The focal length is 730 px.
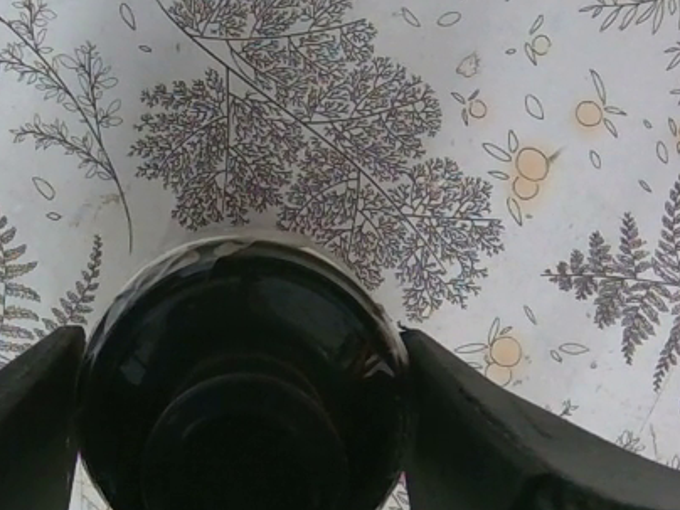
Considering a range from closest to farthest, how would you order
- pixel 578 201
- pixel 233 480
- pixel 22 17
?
1. pixel 233 480
2. pixel 22 17
3. pixel 578 201

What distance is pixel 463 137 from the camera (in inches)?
9.28

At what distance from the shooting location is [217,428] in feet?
0.33

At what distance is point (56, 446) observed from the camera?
115 mm

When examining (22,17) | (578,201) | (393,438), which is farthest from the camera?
(578,201)

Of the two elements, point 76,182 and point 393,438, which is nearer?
point 393,438

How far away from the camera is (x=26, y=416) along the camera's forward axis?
0.322ft

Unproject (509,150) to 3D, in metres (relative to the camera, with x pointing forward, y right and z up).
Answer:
(0.238, 0.052, 0.033)

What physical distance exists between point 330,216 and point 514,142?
6.2cm

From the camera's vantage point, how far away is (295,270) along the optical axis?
12.0cm

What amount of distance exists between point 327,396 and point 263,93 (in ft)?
0.44

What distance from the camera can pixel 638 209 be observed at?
245 millimetres

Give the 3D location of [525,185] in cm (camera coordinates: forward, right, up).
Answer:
(23.9, 5.7, 2.2)

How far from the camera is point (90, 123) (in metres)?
0.22

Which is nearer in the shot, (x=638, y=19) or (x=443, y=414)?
(x=443, y=414)

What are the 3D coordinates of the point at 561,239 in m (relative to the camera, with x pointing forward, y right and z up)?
(0.241, 0.069, 0.005)

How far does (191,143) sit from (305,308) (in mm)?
121

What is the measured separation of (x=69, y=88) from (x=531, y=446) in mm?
182

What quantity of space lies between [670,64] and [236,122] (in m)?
0.14

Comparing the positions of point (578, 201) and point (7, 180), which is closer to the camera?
point (7, 180)

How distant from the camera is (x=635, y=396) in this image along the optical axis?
24.7 cm

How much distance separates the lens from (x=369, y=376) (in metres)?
0.12
